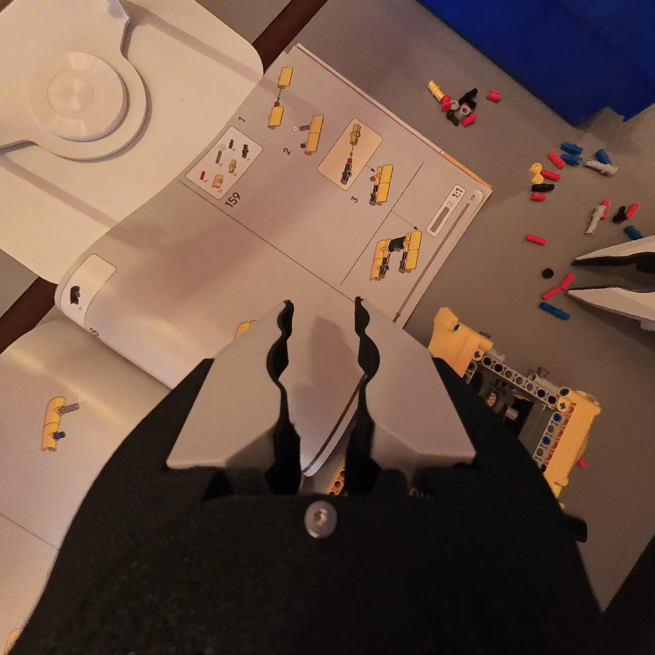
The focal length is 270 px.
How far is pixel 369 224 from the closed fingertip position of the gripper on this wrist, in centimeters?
9.3

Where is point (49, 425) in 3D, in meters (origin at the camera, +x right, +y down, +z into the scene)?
(-0.160, 0.056, 0.158)

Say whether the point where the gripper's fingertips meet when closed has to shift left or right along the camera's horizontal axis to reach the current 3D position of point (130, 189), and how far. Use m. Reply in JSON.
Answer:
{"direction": "left", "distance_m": 0.139}

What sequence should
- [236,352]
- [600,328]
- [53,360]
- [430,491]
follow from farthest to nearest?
[600,328] → [53,360] → [236,352] → [430,491]

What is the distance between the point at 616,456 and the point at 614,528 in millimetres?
54

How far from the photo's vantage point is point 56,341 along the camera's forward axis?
166 mm

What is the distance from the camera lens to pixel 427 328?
0.695ft

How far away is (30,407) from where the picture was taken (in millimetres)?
157

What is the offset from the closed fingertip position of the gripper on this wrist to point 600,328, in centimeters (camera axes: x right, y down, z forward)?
(22.3, 1.5, 7.2)

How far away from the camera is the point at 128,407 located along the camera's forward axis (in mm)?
165

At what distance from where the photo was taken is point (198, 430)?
0.069m

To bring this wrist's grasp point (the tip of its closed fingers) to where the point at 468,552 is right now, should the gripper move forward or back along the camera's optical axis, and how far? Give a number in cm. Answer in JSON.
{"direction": "back", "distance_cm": 10.7}

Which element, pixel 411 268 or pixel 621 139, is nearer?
pixel 411 268

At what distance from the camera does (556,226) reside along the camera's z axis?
226mm

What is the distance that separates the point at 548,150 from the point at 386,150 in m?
0.138

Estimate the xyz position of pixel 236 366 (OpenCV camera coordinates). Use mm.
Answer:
(-30, 13, 90)

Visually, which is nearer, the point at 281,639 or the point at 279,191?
the point at 281,639

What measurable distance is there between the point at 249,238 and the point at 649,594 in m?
0.390

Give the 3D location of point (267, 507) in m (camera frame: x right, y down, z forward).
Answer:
(-0.011, 0.034, 0.051)

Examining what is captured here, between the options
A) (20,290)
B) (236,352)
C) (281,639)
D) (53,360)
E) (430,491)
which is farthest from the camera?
(20,290)

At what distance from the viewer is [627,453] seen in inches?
8.66

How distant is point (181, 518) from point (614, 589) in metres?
0.340

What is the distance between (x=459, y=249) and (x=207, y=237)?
0.618 ft

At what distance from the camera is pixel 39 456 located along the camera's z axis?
0.528 feet

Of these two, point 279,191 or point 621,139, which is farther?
point 621,139

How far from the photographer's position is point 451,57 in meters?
0.226

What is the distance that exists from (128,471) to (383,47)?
316mm
